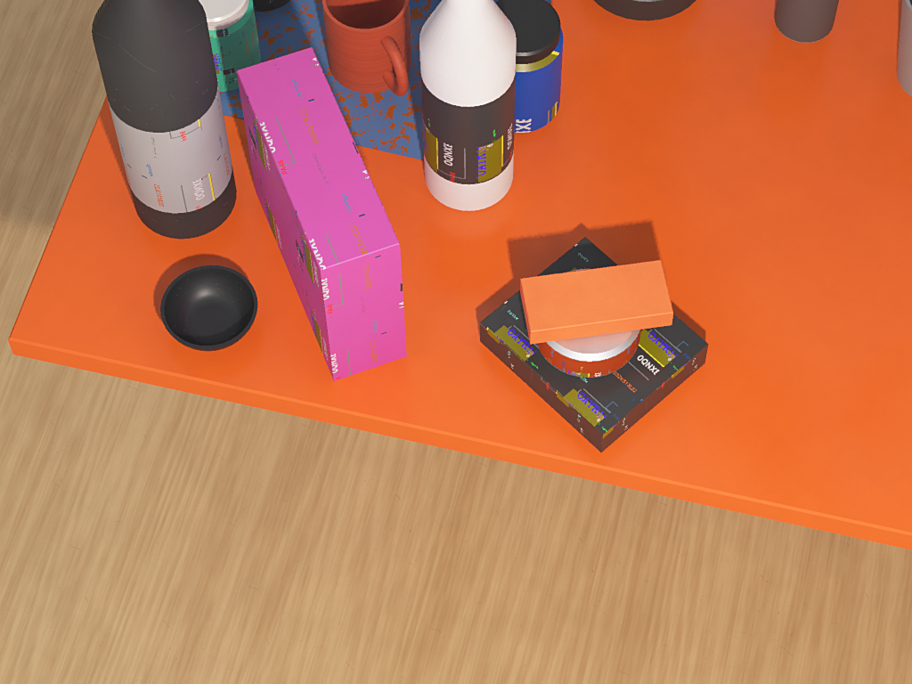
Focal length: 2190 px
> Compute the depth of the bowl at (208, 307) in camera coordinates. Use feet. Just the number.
5.9
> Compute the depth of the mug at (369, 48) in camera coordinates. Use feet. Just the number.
6.1
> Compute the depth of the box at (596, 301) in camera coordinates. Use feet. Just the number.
5.6
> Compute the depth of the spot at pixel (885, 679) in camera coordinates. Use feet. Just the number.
7.6
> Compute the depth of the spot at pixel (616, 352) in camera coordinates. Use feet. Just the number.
5.6
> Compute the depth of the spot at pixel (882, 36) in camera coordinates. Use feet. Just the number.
6.4
